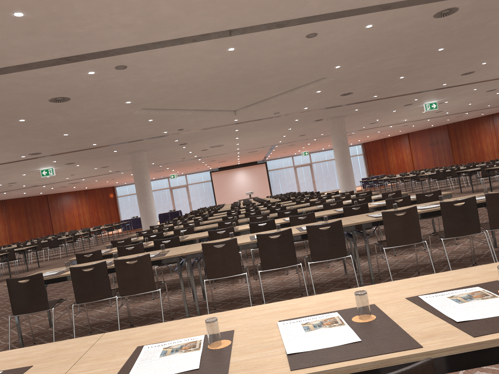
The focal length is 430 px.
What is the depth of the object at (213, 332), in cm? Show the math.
Opposite edges: (211, 317), (215, 349)
Real span: about 13.7 cm
Span in the image = sqrt((215 - 211)^2 + (349 - 317)^2) = 32 px
Distance from the camera = focal length * real span / span in the image = 430 * 13.7 / 32 = 184.1 cm
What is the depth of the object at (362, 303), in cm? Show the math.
Opposite edges: (360, 290), (365, 319)
Real span: about 12.9 cm
Span in the image = sqrt((365 - 360)^2 + (319 - 290)^2) = 29 px
Distance from the camera = focal length * real span / span in the image = 430 * 12.9 / 29 = 191.3 cm
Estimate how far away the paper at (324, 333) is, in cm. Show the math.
Opposite edges: (281, 338), (349, 326)
Real span: about 29.0 cm
Span in the image = sqrt((349 - 281)^2 + (338 - 326)^2) = 69 px
Distance from the camera = focal length * real span / span in the image = 430 * 29.0 / 69 = 180.7 cm
